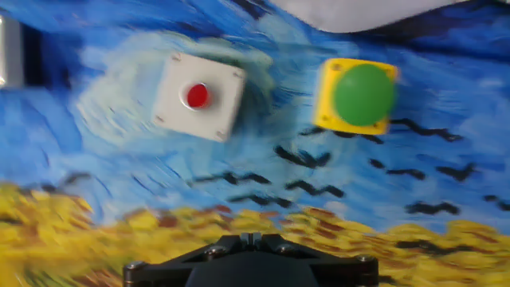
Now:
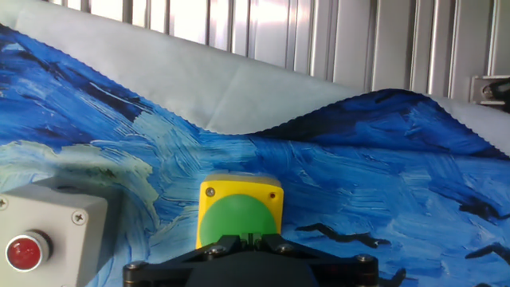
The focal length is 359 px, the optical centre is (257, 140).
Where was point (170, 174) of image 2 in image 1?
[285, 67]
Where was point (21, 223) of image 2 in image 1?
[191, 75]
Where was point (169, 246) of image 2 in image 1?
[279, 129]
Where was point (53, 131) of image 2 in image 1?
[192, 25]
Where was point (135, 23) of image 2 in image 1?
out of view
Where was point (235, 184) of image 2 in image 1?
[356, 62]
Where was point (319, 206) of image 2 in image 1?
[408, 104]
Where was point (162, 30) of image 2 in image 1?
out of view
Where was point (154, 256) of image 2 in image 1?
[266, 136]
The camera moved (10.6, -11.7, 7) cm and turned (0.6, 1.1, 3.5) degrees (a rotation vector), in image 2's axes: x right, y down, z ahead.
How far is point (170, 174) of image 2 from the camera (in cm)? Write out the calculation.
In image 1: (285, 67)
Lens distortion: small
Corrected for the turn = (285, 67) rotated by (-0.6, -1.1, -3.5) degrees = (274, 70)
Parallax in x = 274 - 170 = 104 px
Pixels from centre = 274 - 257 = 17 px
Depth = (focal length * move right - pixels from centre * move ahead) / parallax = (359 * 10.6 - 17 * 7) / 104 = (3805.4 - 119) / 104 = 3686.4 / 104 = 35.4 cm
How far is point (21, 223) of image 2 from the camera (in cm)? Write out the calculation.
In image 1: (191, 75)
Lens distortion: small
Corrected for the turn = (191, 75) rotated by (-0.6, -1.1, -3.5) degrees = (180, 83)
Parallax in x = 180 - 21 = 159 px
Pixels from centre = 180 - 257 = -77 px
Depth = (focal length * move right - pixels from centre * move ahead) / parallax = (359 * 10.6 - (-77) * 7) / 159 = (3805.4 - (-539)) / 159 = 4344.4 / 159 = 27.3 cm
